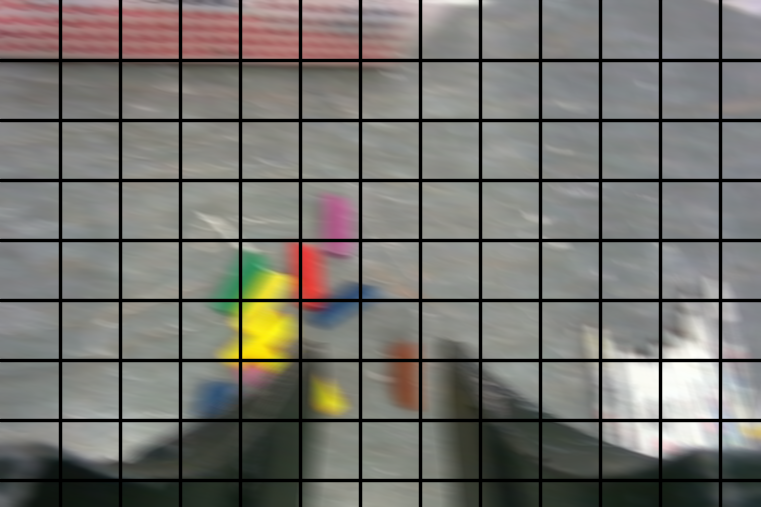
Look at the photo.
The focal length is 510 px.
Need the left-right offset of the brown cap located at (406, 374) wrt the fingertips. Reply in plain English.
Lining my fingers up with the brown cap located at (406, 374) takes a sideways move of 0.6 inches right.
